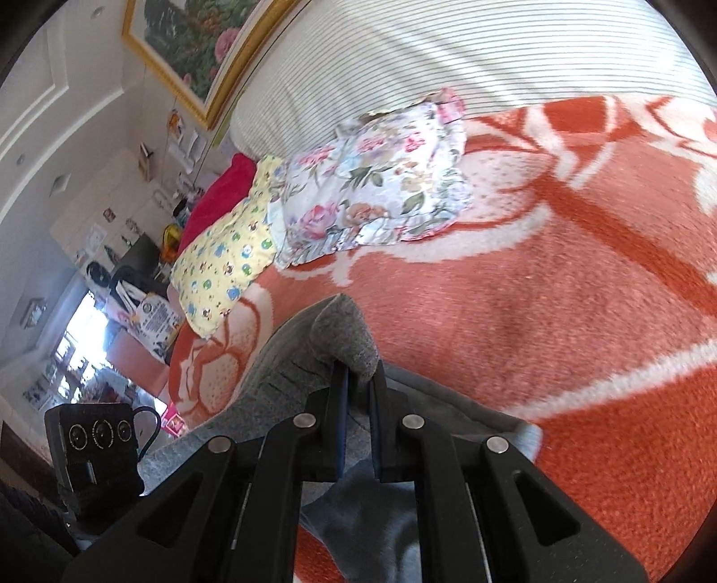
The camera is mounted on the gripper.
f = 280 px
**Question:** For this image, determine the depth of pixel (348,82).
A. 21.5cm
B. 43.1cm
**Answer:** B

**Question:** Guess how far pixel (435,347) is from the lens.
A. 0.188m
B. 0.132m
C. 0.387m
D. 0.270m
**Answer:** D

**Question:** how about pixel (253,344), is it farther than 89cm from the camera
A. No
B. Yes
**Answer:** A

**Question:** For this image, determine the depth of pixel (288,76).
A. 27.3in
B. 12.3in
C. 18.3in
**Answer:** C

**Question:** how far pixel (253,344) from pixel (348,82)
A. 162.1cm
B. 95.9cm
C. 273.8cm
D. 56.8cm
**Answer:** D

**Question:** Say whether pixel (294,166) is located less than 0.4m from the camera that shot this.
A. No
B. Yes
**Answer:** A

